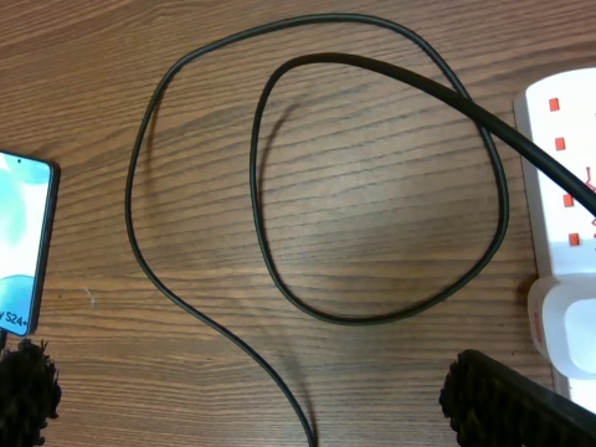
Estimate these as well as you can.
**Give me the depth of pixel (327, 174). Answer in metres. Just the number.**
0.286

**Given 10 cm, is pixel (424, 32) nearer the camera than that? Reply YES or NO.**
NO

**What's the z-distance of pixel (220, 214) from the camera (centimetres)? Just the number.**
30.2

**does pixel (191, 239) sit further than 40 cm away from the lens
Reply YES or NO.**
NO

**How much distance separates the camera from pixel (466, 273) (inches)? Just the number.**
10.7

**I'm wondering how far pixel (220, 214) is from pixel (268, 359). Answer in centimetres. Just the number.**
11.4

